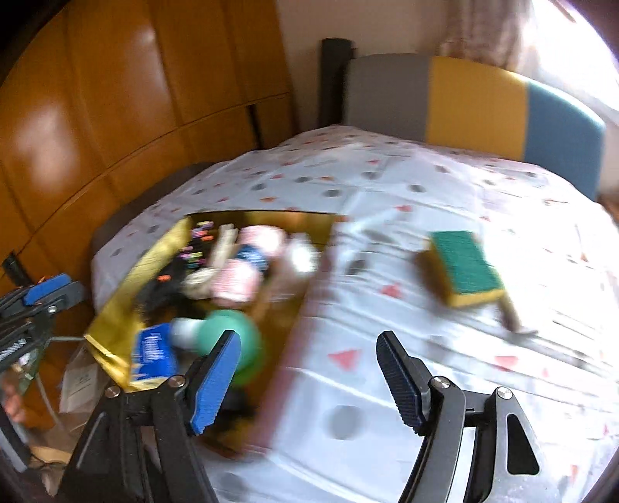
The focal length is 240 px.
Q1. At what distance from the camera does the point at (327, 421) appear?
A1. Close to 16.9 centimeters.

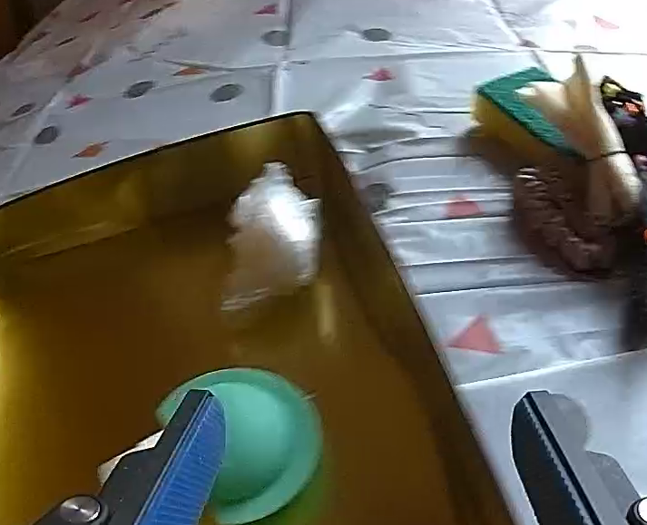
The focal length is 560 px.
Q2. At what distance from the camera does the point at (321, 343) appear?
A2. Close to 27.8 centimeters.

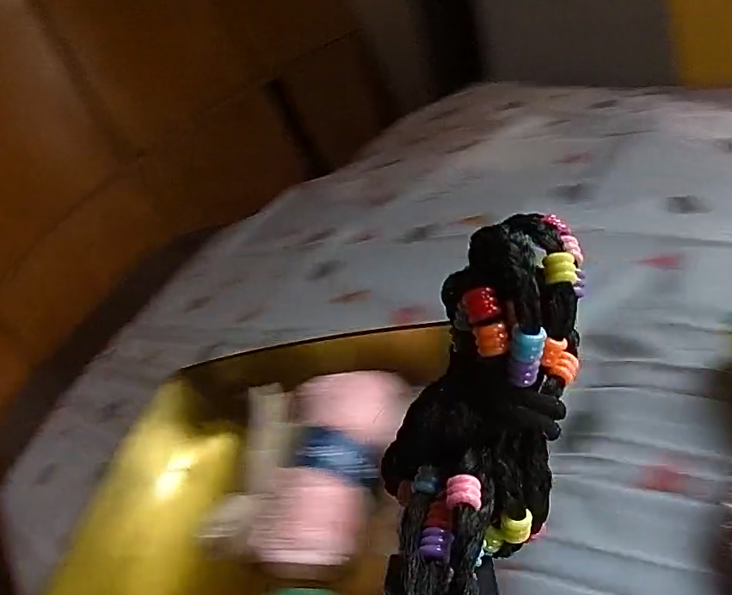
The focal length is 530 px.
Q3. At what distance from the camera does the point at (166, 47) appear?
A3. Close to 100.6 centimeters.

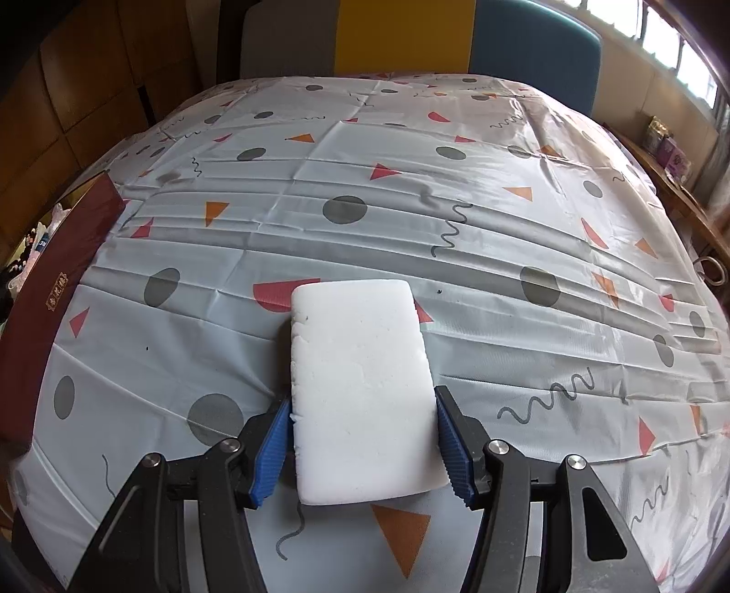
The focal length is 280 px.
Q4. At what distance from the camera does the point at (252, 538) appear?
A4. Close to 8.4 centimeters.

